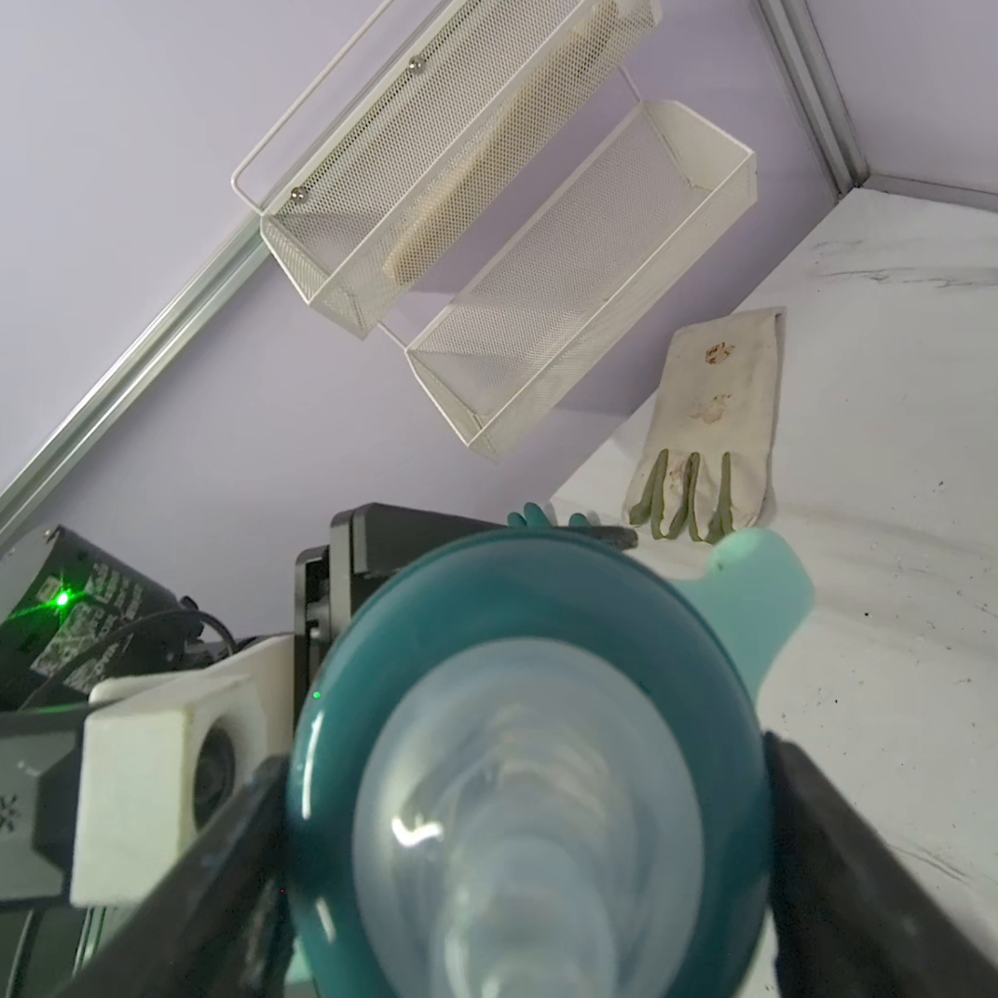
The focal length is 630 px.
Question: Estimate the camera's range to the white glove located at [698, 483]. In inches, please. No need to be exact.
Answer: The white glove located at [698, 483] has a depth from the camera of 23 in.

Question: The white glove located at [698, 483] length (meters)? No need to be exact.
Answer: Along its longest axis, the white glove located at [698, 483] measures 0.24 m.

